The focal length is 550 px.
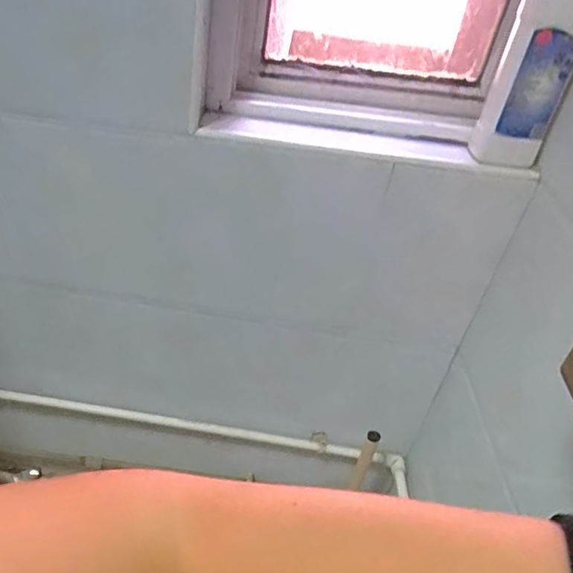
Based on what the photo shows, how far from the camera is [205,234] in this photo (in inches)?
36.47

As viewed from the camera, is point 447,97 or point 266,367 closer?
point 447,97

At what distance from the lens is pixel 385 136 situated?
0.885m

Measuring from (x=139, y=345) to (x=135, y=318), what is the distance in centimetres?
5.9

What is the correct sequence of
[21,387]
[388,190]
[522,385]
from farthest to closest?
[21,387]
[388,190]
[522,385]

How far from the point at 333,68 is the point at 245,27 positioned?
0.444ft

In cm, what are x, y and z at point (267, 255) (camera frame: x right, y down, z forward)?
(-3.7, -4.7, 94.9)

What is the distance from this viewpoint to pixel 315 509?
0.721 feet

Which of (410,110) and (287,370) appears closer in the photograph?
(410,110)

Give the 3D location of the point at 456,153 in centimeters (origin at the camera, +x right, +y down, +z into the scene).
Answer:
(22.6, -17.4, 84.5)

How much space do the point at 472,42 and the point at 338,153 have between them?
23.3 cm

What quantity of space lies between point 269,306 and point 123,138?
1.241 feet

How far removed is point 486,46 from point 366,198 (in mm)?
233

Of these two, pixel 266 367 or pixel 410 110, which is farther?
pixel 266 367

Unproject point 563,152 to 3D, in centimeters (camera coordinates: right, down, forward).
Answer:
(33.4, -15.6, 78.0)

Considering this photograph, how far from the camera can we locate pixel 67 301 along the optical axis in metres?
0.972

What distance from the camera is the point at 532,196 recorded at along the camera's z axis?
0.812 m

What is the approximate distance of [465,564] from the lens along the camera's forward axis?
0.200 metres

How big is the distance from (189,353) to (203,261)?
20.1 cm

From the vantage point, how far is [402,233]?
901 mm

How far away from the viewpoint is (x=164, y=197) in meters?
0.865

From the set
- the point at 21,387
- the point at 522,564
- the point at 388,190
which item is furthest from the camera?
the point at 21,387

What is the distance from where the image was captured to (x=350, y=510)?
0.220m
